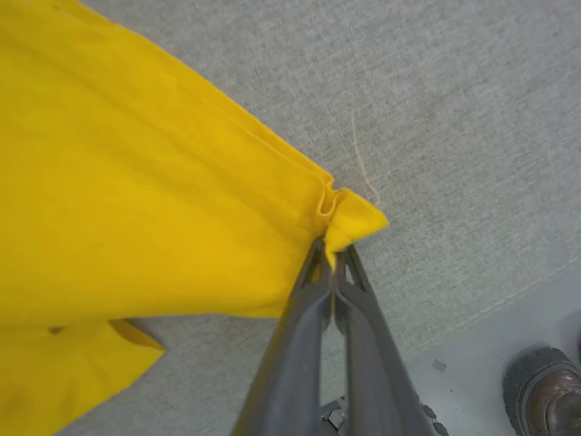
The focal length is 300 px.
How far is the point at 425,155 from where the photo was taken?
0.099m

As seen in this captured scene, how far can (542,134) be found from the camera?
0.316 ft

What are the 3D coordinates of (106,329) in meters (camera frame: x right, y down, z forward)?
(-0.067, 0.041, 0.115)

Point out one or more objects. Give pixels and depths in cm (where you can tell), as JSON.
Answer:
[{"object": "garment", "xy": [115, 181], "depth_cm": 10.0}, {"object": "loose thread", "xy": [361, 161]}]

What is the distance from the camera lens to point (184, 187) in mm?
101

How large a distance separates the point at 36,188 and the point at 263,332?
89 mm

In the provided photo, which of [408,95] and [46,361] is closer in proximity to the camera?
[408,95]

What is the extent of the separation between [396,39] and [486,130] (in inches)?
1.74

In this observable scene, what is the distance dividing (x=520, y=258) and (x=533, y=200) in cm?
2.2

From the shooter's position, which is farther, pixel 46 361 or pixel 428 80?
pixel 46 361

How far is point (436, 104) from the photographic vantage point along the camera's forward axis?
9.6 cm

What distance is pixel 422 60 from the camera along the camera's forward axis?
0.309 ft

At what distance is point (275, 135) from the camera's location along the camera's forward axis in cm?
9.6

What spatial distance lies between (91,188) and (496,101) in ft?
0.453

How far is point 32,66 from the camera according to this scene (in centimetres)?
9.5

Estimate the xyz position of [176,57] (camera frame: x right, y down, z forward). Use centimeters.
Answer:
(-3.6, -5.1, 9.7)

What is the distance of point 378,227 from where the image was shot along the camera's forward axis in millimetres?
96
